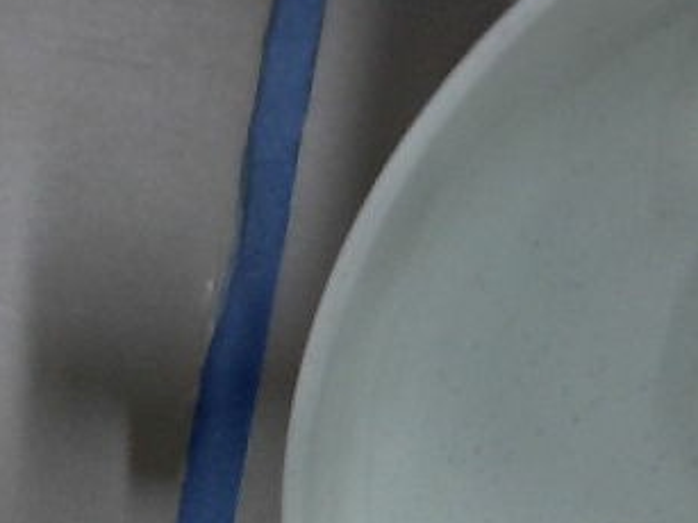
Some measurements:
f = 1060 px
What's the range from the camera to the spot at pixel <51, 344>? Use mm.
181 millimetres
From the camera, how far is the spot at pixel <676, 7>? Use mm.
175 millimetres
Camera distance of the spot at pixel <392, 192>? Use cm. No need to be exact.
17 centimetres
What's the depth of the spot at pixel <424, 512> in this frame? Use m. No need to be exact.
0.19 metres
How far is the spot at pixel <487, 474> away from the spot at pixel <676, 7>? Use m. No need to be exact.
0.08 metres
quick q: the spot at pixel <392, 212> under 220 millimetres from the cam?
Yes
